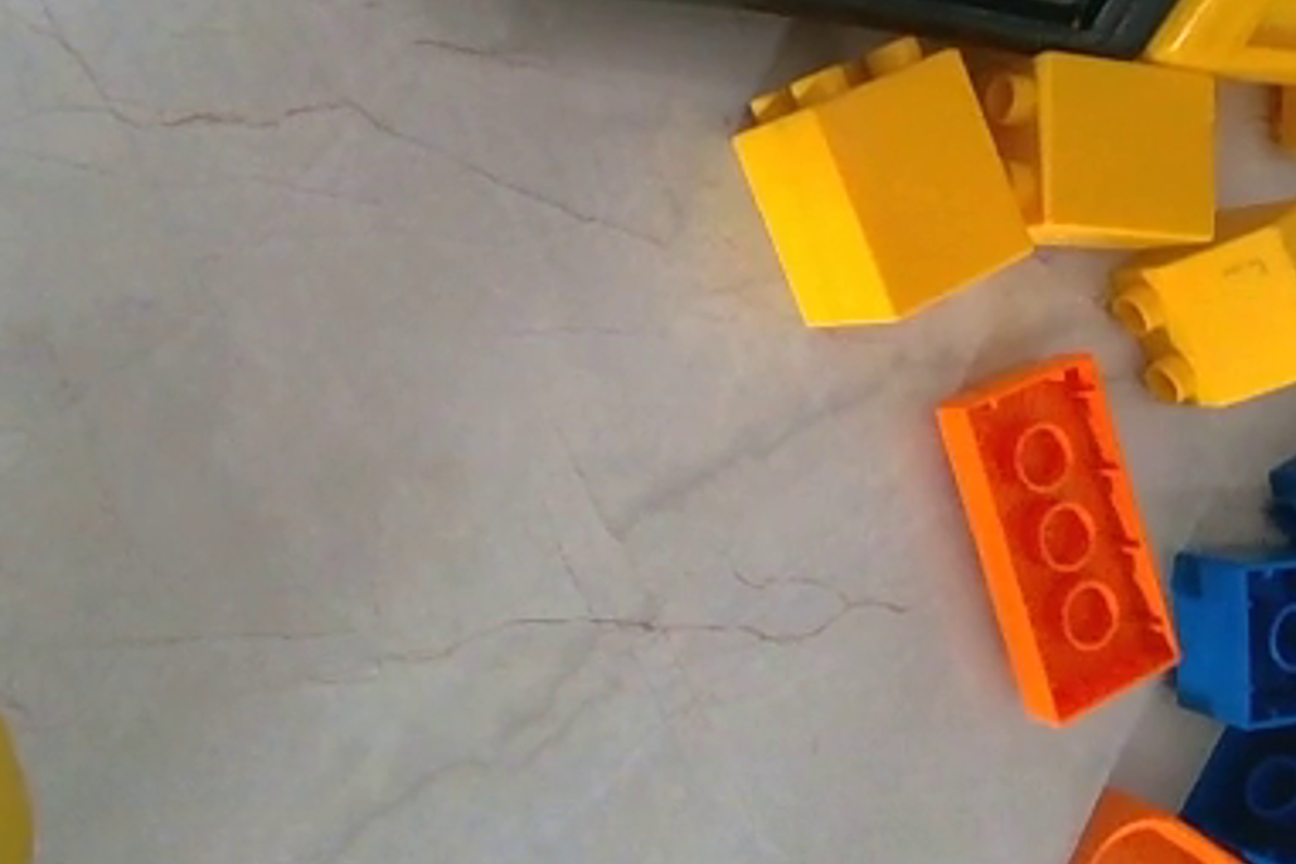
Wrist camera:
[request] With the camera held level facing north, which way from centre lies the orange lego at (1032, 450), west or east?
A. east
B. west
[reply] A
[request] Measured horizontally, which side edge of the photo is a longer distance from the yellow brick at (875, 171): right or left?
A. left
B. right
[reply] A
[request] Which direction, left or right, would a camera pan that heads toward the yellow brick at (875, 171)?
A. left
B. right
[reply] B
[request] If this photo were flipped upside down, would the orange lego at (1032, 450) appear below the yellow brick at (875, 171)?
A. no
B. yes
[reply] A
